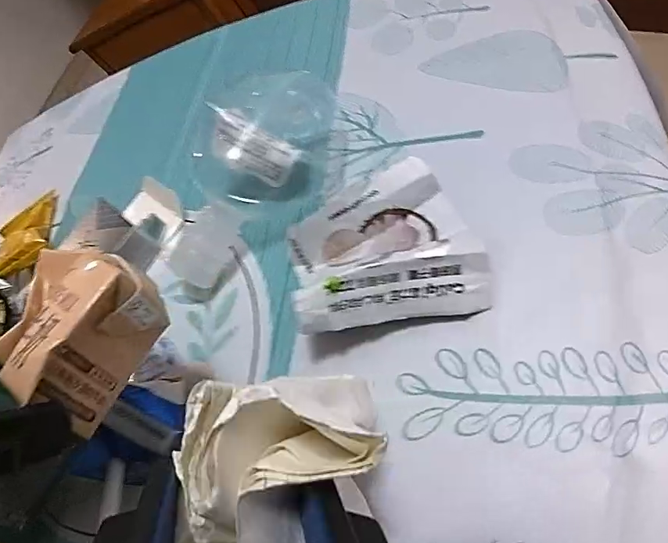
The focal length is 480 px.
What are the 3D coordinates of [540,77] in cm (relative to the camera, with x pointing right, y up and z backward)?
(11.5, 10.7, -22.7)

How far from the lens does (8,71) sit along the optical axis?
2.006 metres

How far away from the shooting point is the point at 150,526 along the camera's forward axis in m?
0.075

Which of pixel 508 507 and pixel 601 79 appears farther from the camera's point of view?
pixel 601 79

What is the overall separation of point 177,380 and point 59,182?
0.263 m

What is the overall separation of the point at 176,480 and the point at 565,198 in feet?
0.606

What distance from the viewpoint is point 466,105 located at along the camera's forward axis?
234 mm

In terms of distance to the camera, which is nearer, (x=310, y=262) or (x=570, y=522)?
(x=570, y=522)

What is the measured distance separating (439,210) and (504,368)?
0.249 feet

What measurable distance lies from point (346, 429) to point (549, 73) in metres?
0.226

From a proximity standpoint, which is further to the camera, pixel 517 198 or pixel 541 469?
pixel 517 198

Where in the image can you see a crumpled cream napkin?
(277, 430)

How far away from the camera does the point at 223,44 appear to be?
0.362 m

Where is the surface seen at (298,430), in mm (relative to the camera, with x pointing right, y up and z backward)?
(-7, -34, -97)

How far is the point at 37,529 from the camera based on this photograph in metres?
0.197

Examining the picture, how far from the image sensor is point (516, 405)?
0.518ft

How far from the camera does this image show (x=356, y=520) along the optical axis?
0.279 feet

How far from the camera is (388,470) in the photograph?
162mm
